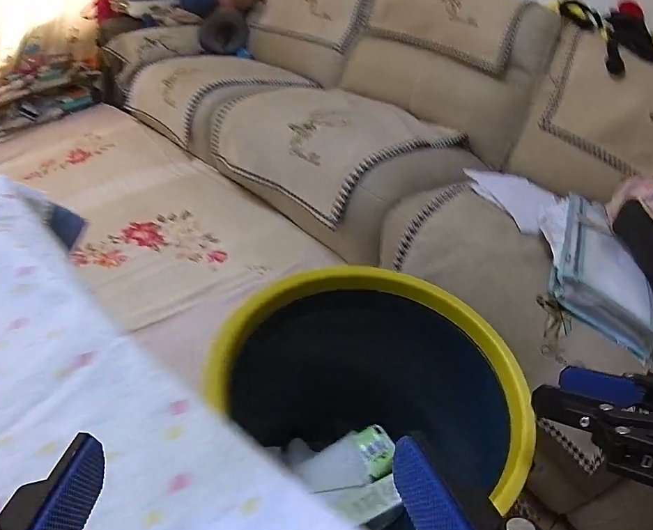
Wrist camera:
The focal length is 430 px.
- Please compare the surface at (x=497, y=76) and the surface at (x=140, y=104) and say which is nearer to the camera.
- The surface at (x=497, y=76).
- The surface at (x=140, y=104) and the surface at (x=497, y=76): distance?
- 55 in.
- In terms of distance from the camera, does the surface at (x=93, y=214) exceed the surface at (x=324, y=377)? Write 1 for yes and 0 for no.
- 1
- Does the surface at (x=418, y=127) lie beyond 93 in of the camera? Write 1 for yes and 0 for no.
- 0
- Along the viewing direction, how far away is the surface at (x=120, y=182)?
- 53 in.
